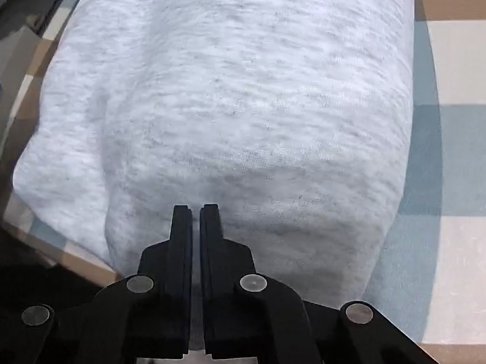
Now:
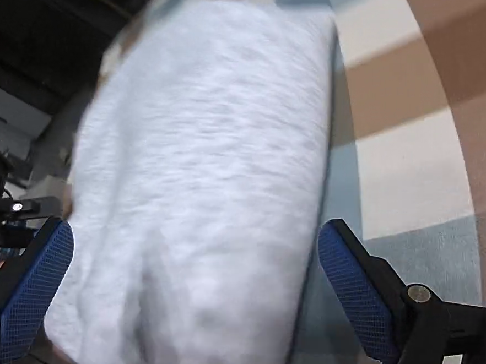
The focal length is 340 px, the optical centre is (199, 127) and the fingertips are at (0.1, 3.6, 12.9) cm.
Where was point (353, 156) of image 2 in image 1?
[425, 32]
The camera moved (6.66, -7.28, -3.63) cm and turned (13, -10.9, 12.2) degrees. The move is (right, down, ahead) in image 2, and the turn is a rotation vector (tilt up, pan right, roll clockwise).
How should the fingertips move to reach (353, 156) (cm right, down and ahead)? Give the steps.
In image 1: (425, 32)
Lens distortion: too large to triangulate
Estimated depth ≈ 19.8 cm
Right of the camera ≈ 9.7 cm
Down from the camera ≈ 1.9 cm
From the fingertips = (right, down, depth) − fingertips = (9.7, 1.9, 19.8) − (0.1, 3.6, 12.9) = (9.6, -1.7, 6.9) cm
Between the fingers? no
